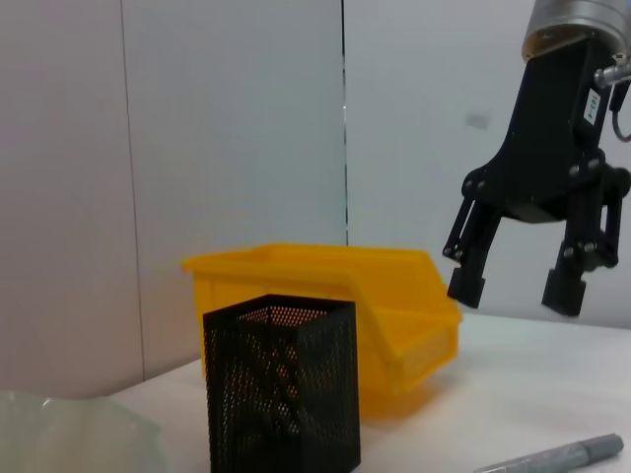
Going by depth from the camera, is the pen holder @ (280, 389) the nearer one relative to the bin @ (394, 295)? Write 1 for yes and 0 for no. 1
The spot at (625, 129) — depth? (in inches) About 28.4 inches from the camera.
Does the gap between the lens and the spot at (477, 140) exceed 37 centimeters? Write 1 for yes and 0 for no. 1
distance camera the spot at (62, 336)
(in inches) Maybe 20.6 inches.
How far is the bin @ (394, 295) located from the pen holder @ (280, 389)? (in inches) 10.0 inches
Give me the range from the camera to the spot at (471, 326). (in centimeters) 75.5 centimeters, roughly.
